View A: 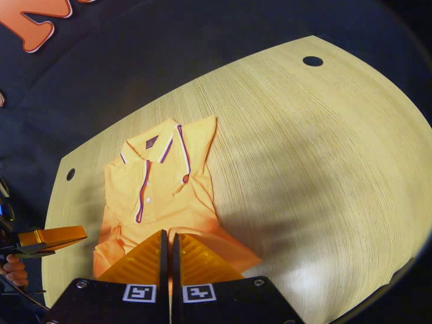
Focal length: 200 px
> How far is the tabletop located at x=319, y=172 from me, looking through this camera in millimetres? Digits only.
250
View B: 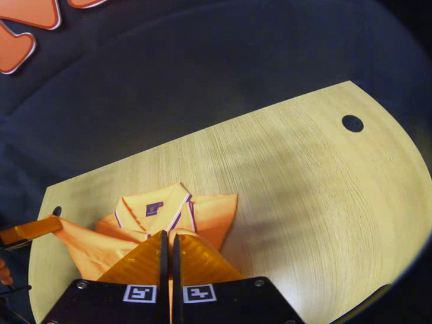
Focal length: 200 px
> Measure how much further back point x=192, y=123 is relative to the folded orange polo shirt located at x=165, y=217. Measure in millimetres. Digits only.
105
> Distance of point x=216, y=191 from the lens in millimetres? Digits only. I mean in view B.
334
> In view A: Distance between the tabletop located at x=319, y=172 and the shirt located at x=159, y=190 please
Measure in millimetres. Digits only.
270
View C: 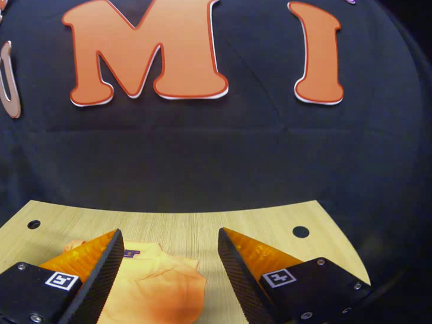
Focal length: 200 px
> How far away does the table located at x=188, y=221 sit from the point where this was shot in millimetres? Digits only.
509
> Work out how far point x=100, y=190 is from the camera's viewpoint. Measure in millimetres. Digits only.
473
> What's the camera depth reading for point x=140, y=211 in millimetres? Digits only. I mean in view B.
334
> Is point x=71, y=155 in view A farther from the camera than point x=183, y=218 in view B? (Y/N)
Y
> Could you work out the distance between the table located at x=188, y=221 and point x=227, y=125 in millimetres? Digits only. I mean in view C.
310
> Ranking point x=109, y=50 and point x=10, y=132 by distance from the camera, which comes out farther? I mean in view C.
point x=10, y=132
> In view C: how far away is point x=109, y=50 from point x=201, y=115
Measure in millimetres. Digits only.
250
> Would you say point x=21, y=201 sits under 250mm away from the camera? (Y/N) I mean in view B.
N
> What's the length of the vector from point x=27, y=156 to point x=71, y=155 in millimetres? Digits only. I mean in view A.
253
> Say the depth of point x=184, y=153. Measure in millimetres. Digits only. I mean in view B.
412
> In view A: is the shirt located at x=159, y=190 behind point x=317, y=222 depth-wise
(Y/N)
Y
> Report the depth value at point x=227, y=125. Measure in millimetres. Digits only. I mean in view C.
407
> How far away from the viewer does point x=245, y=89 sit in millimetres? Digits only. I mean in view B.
357
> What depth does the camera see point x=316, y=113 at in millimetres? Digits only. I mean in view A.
300
